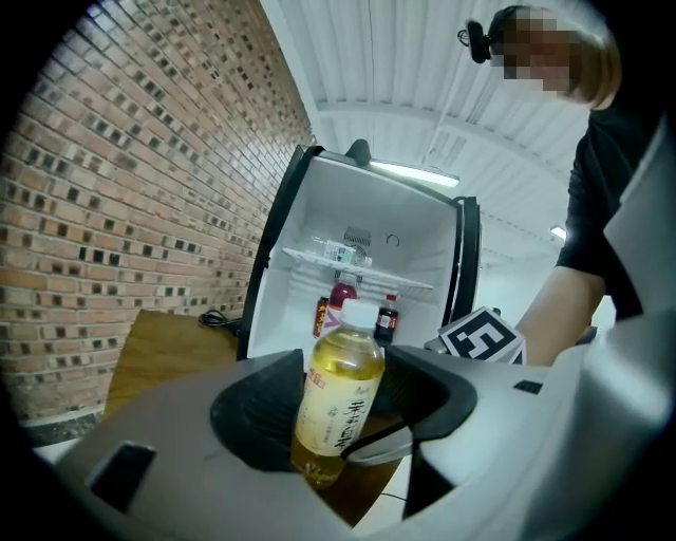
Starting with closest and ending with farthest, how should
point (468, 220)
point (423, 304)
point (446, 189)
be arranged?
1. point (468, 220)
2. point (423, 304)
3. point (446, 189)

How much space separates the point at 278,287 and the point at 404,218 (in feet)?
1.30

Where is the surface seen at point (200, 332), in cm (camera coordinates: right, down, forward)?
(-37.7, 17.1, 32.8)

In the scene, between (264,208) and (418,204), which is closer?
(418,204)

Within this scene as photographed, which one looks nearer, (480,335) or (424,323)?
(480,335)

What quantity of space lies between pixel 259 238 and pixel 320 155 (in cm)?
113.3

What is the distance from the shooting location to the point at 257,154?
3.028ft

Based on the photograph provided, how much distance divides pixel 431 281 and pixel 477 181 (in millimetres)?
2879

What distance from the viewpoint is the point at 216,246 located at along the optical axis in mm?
839

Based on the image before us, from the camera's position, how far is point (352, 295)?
0.37 m

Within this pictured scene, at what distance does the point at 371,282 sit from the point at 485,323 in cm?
38.6

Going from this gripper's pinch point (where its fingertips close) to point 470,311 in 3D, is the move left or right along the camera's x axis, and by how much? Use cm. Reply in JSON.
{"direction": "right", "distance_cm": 27.1}

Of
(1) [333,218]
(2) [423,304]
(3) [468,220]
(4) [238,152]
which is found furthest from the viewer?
(4) [238,152]

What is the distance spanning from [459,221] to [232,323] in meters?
0.69

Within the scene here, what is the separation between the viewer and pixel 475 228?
29.8cm

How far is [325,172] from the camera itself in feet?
1.09

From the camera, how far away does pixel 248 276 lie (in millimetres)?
1201

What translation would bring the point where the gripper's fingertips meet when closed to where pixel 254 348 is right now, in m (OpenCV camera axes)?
(-0.172, 0.096, 0.150)

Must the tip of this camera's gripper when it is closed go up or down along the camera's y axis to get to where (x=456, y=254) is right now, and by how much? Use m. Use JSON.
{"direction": "up", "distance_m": 0.088}

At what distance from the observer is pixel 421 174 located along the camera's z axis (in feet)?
5.80

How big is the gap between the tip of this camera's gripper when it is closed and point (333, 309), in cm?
25.2

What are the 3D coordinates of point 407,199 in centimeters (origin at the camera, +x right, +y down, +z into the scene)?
(16.3, -17.2, 35.9)

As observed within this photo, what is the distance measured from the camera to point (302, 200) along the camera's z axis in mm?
347

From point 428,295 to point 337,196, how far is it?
1.176ft

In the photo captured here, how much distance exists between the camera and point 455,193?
2.43 metres

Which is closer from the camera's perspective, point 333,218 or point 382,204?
point 382,204

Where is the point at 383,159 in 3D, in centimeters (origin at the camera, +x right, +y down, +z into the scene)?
(70.1, -179.7, 226.0)
